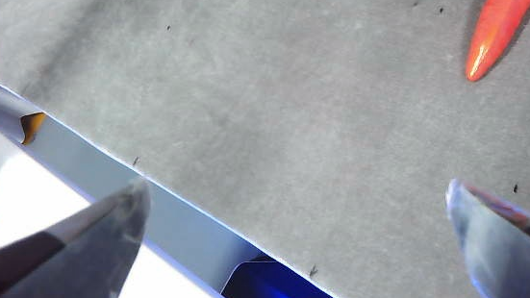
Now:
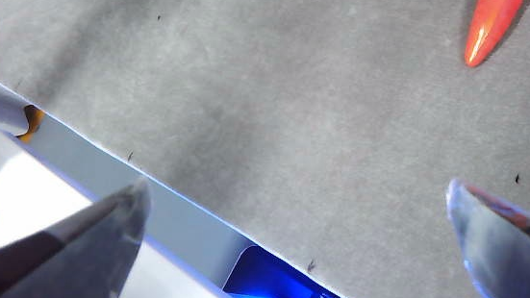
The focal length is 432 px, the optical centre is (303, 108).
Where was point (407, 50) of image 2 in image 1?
[410, 64]
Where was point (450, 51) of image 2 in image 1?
[451, 66]
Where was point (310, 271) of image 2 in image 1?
[312, 276]
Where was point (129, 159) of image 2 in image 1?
[134, 164]
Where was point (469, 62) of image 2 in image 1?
[470, 76]
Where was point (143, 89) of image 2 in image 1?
[151, 96]
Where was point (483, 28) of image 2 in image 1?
[483, 45]
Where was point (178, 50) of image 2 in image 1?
[186, 59]
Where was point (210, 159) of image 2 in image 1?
[215, 165]
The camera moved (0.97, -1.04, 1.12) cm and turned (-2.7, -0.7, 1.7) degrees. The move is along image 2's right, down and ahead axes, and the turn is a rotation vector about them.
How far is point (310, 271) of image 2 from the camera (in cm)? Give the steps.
Match in image 1: (312, 276)
Lens distortion: small
With the camera's turn undone = (312, 276) rotated by (2.7, 0.7, -1.7) degrees = (322, 253)
Disparity in y = 253 − 271 = -18 px
Pixels from centre = 253 − 108 = 145 px
Depth = (focal length × move down − pixels from centre × move ahead) / disparity = (432 × (-1.04) − 145 × 1.12) / (-18) = (-449.28 − 162.4) / (-18) = -611.68 / (-18) = 34.0 cm
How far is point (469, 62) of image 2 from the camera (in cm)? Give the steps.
Match in image 1: (470, 76)
Lens distortion: small
With the camera's turn undone = (470, 76) rotated by (2.7, 0.7, -1.7) degrees = (476, 50)
Disparity in y = 50 − 62 = -12 px
Pixels from centre = 50 − 108 = -58 px
Depth = (focal length × move down − pixels from centre × move ahead) / disparity = (432 × (-1.04) − (-58) × 1.12) / (-12) = (-449.28 − (-64.96)) / (-12) = -384.32 / (-12) = 32.0 cm
